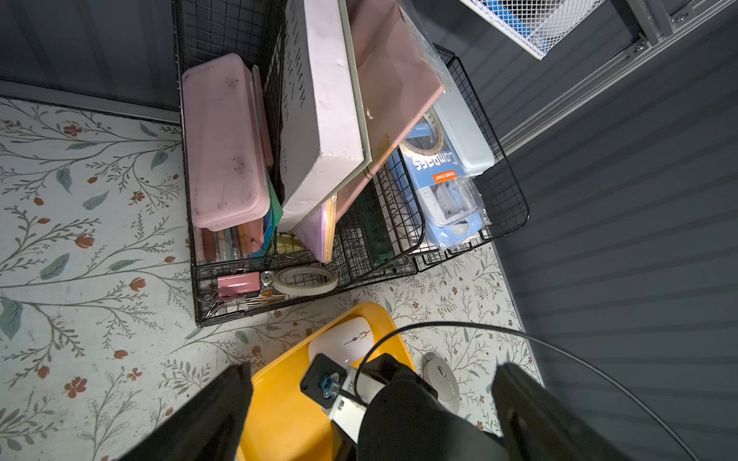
Input: How far does the hand have to reach forward to get level with the white mouse at (344, 343), in centimeters? A rough figure will do. Leave out the unit.
Output: 21
Input: How far do I shift left or right to line up with the white mouse at (344, 343), in centimeters? A rough figure will do. Leave out the unit. Positive means left.
Output: 3
